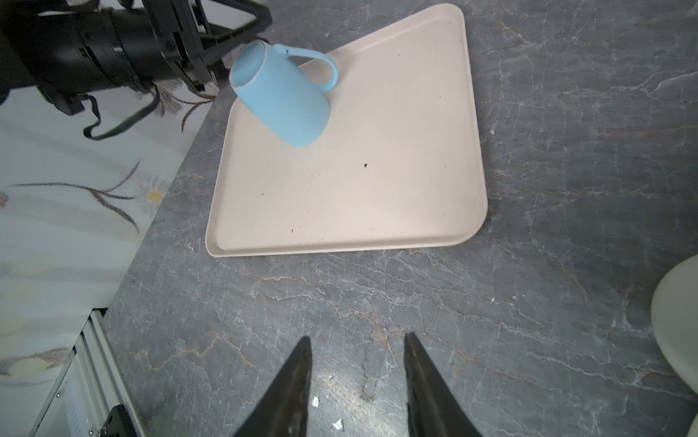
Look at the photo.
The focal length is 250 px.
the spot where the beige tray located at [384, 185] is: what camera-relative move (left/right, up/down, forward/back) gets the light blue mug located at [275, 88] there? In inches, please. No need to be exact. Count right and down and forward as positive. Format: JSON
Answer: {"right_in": 5, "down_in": 4, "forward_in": 0}
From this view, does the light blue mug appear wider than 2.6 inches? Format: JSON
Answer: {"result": true}
